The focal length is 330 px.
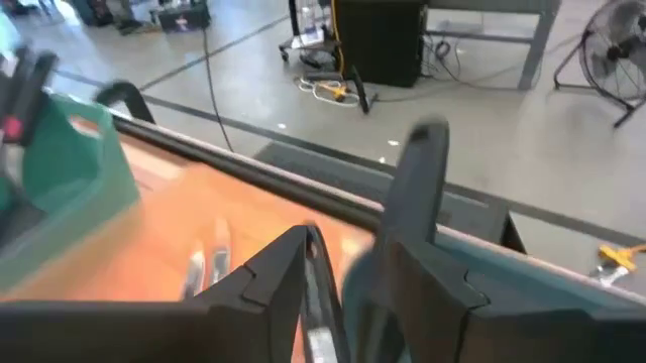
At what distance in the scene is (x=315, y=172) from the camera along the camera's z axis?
2.016 feet

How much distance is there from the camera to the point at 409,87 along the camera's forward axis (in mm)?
2314

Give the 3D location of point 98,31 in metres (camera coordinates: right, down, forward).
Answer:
(-2.727, -1.868, 4.003)

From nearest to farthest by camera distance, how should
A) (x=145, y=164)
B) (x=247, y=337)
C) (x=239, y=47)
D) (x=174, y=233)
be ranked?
(x=247, y=337) < (x=174, y=233) < (x=145, y=164) < (x=239, y=47)

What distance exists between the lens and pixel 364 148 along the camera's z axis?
1867 mm

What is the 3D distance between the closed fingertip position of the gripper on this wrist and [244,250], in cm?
23.8

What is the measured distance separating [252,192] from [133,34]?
4.384m

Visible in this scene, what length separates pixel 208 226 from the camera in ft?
1.167

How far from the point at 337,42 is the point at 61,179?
84.46 inches

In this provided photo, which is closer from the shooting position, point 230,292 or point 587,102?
point 230,292

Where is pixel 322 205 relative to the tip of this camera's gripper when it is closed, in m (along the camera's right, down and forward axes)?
(-0.008, 0.005, 0.240)

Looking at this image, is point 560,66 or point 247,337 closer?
point 247,337

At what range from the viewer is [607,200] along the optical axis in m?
1.459

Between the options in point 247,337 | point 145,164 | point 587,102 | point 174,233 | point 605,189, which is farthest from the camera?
point 587,102

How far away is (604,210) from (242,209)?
5.575ft

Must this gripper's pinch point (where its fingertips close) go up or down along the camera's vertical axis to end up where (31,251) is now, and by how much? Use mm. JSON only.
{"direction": "down", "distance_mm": 37}

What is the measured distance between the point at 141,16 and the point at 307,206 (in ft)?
15.052

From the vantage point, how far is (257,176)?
1.265 ft

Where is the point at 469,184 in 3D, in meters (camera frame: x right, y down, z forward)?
(0.738, 0.003, 1.612)

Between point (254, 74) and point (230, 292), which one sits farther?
point (254, 74)

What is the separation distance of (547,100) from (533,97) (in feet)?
0.266

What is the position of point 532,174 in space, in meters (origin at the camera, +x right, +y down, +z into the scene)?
(1.055, -0.042, 1.617)

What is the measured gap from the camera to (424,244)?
9.0 cm

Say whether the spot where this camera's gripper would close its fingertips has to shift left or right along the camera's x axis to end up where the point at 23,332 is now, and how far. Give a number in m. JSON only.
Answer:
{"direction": "left", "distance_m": 0.042}

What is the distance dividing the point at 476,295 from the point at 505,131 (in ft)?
6.940

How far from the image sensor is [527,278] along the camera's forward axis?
0.161 m

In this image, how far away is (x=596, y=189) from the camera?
1.513 meters
